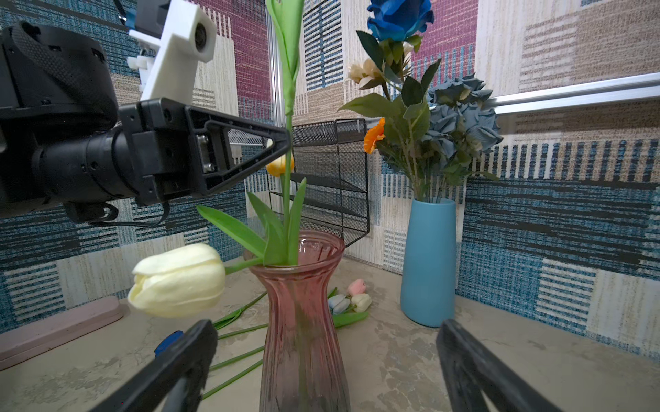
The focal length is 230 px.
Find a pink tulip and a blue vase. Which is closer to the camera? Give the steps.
Pink tulip: pixel (356, 288), depth: about 50.7 cm
Blue vase: pixel (429, 261), depth: about 40.7 cm
Depths: 40.7 < 50.7
Answer: blue vase
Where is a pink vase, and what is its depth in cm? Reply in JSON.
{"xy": [303, 375], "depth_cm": 21.4}
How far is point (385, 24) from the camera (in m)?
0.245
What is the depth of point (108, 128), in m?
0.204
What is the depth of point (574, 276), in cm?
42.6
